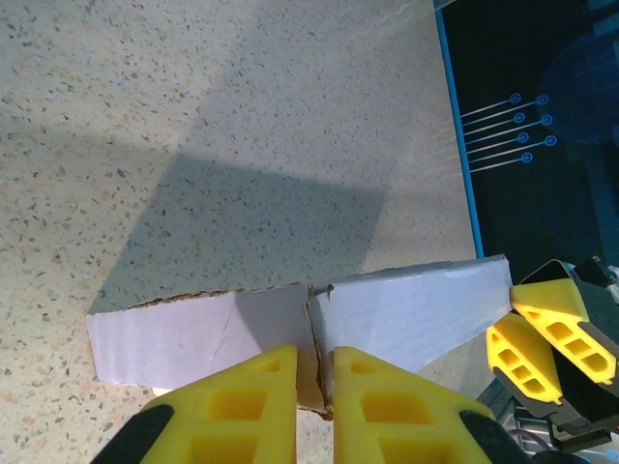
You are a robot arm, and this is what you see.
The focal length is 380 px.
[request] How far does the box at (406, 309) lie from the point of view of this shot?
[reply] The depth is 12.8 centimetres.
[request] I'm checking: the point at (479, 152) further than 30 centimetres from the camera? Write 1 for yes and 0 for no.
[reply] 1
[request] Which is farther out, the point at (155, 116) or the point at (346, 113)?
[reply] the point at (346, 113)
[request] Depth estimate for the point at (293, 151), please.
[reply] It's 30.1 centimetres away.
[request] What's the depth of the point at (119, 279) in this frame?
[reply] Roughly 18.2 centimetres from the viewpoint.
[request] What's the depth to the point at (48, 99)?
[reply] Roughly 17.1 centimetres.
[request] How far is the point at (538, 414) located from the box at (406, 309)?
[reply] It's about 17.8 centimetres.
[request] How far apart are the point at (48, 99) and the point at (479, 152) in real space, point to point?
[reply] About 70.0 centimetres.
